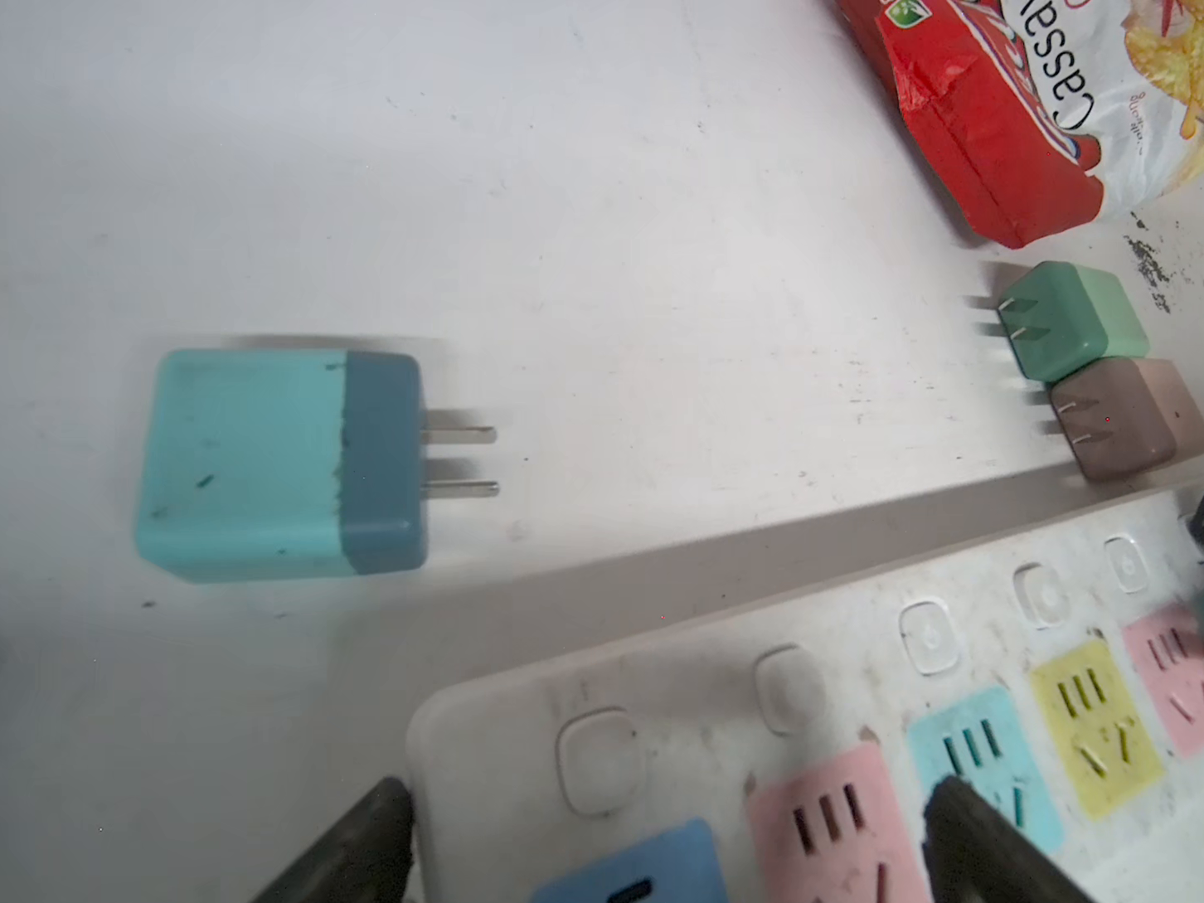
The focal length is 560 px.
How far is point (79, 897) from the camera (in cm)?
9.6
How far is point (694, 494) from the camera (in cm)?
16.1
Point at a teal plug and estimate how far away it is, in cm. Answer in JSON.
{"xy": [1066, 313], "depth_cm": 22.1}
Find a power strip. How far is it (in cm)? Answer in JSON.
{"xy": [668, 789], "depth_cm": 9.9}
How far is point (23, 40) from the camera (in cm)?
14.1
